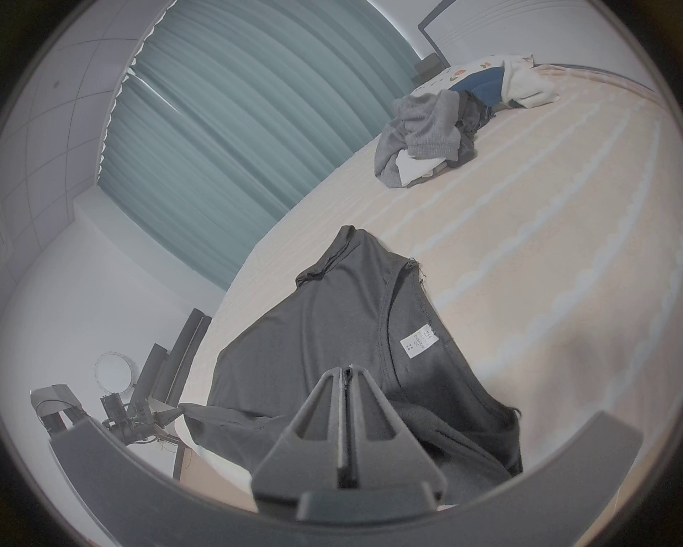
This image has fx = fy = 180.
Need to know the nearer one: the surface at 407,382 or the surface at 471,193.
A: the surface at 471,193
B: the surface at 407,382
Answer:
B: the surface at 407,382
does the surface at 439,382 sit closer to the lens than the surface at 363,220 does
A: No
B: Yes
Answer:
B: Yes
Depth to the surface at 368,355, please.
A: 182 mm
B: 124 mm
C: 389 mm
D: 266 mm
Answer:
A: 182 mm
